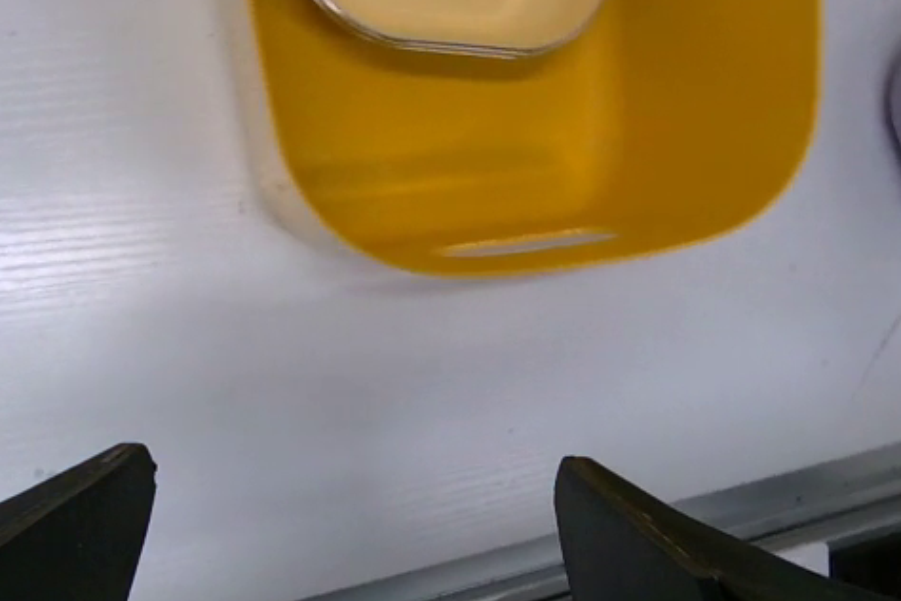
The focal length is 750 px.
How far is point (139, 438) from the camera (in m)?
0.325
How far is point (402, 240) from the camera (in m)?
0.342
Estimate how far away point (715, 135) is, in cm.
31.2
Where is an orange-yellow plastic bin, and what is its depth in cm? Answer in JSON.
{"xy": [643, 137], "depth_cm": 35.6}
